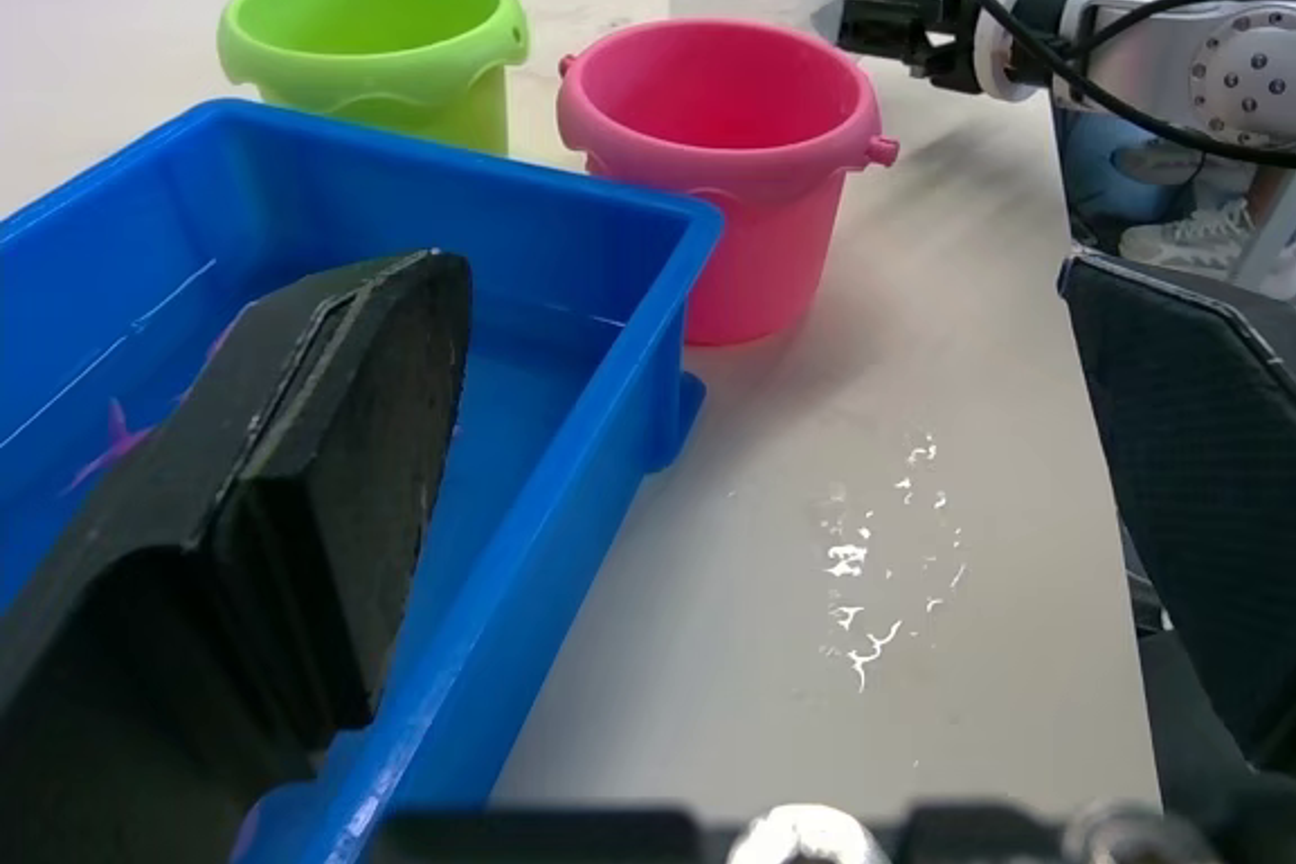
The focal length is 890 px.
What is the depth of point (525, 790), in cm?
21.6
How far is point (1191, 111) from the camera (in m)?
0.37
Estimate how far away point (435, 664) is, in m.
0.16
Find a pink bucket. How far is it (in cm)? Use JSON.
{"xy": [748, 115], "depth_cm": 37.0}
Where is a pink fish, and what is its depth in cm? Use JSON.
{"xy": [118, 419], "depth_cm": 29.2}
